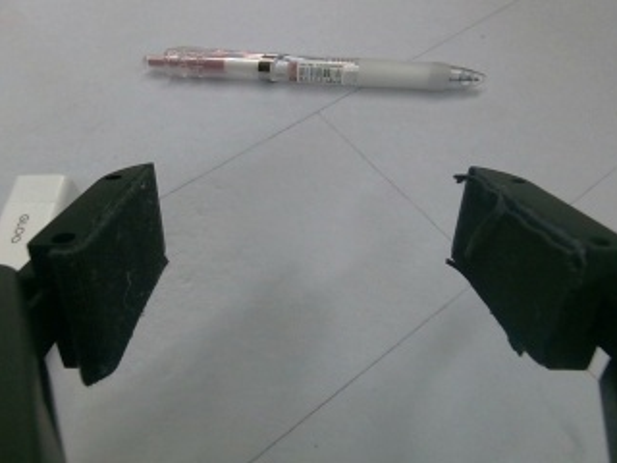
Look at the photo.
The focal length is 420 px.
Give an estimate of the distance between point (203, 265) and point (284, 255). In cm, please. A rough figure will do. roughly 3 cm
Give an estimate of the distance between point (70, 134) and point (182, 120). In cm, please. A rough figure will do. roughly 5 cm
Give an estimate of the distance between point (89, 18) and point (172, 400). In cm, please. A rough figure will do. roughly 20 cm
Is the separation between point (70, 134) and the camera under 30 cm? yes
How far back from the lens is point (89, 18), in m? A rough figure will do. roughly 0.21 m
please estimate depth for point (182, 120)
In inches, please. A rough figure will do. roughly 7 in
